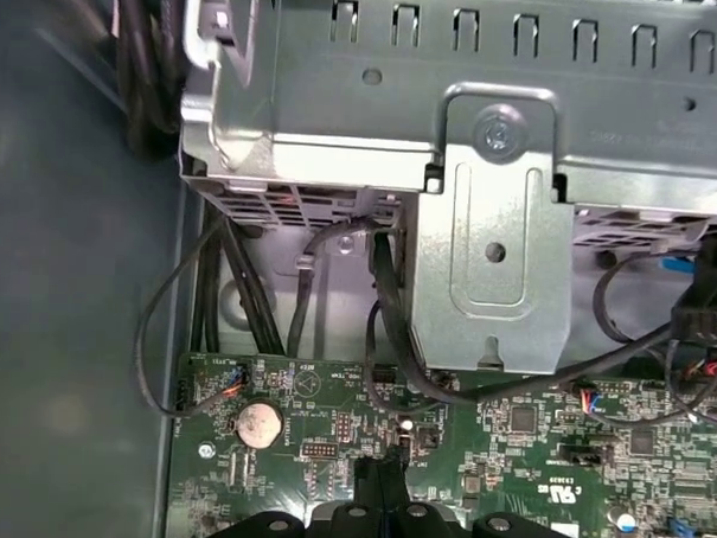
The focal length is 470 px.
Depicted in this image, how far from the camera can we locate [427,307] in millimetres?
140

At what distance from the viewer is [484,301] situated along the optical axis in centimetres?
14.1

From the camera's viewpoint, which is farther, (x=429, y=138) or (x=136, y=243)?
(x=136, y=243)

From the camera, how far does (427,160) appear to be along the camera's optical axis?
5.74 inches

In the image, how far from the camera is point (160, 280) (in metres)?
0.194

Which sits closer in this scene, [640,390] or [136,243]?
[136,243]

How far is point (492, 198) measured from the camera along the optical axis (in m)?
0.144

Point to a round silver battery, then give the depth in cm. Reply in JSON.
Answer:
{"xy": [258, 426], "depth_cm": 20.9}

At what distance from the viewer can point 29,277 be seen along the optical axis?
11.2 cm

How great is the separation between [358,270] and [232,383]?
8.2 centimetres

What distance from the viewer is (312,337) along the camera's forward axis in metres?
0.233

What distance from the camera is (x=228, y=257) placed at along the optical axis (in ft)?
0.744

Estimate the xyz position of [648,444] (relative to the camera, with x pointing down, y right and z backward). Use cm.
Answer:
(8.4, 13.9, -22.2)

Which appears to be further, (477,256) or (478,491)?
(478,491)

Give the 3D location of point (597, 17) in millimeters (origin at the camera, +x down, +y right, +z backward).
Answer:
(-79, 75, -148)

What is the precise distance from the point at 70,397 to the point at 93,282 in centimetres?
3.4

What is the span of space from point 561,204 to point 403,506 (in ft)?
0.322

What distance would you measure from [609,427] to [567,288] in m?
0.121
